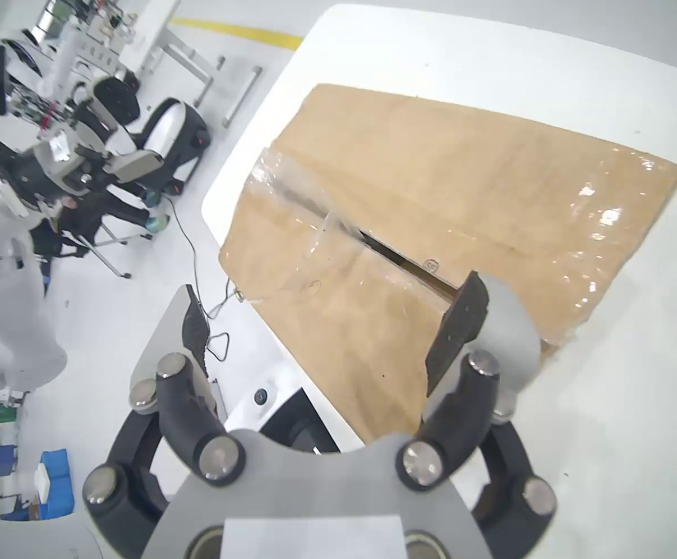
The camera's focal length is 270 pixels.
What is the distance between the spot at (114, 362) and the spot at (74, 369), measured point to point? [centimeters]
99.1 cm.
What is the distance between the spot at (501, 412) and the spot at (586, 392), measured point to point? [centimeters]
26.0 cm.
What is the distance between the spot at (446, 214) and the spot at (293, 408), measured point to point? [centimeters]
76.5 cm.
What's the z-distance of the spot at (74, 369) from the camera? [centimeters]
248.2 cm.
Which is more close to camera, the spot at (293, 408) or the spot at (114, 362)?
The spot at (293, 408).
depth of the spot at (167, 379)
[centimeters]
7.2 cm.
